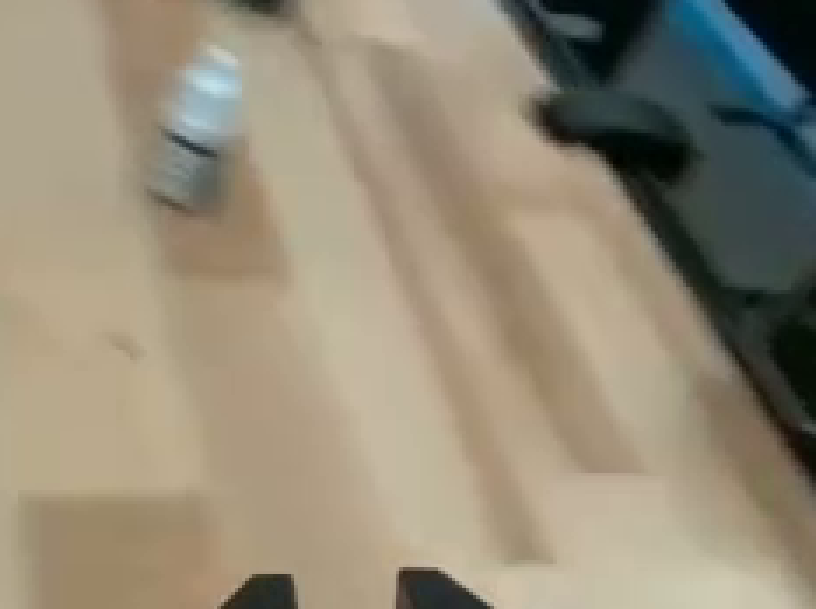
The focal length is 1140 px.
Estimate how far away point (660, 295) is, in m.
0.38
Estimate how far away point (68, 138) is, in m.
0.35
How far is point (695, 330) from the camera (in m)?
0.37
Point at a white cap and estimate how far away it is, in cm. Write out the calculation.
Location: (208, 103)
Edges: (194, 137), (228, 52)
Size in the image = √((228 - 194)² + (137 - 52)²) = 92 px
Real size ≈ 2.5 cm
Depth = focal length × real size / size in the image = 1140 × 2.5 / 92 = 31.0 cm
